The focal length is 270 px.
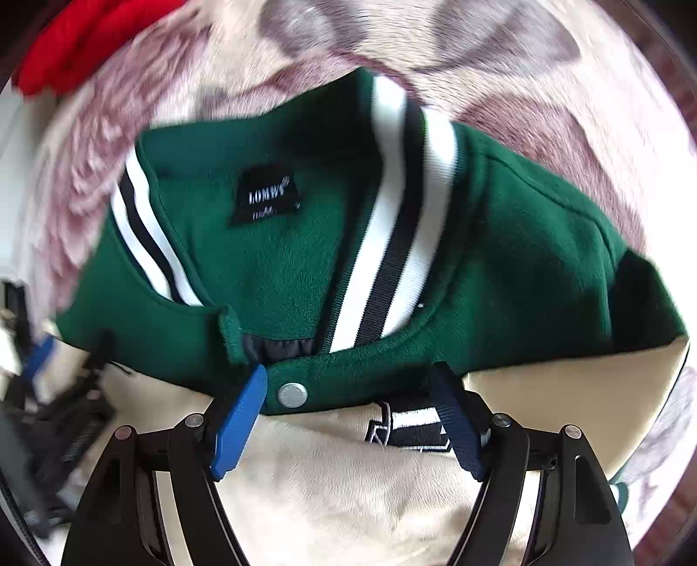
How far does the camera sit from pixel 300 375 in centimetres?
10.1

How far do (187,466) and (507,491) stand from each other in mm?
78

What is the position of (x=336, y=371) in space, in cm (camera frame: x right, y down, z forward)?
(-0.5, 2.9, 10.1)

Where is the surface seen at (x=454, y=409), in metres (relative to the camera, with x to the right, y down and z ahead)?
(0.034, 0.037, 0.077)

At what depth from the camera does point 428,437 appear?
95 millimetres

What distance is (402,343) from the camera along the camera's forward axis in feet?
0.32

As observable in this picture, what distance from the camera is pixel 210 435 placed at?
0.06 m

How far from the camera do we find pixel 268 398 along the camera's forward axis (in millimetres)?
102

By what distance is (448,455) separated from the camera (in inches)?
3.64

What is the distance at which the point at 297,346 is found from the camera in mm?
102

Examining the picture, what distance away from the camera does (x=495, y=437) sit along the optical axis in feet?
0.20

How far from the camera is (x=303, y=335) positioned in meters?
0.10

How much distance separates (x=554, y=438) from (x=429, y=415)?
51 mm

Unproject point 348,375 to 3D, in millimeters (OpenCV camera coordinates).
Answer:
(0, 30, 101)
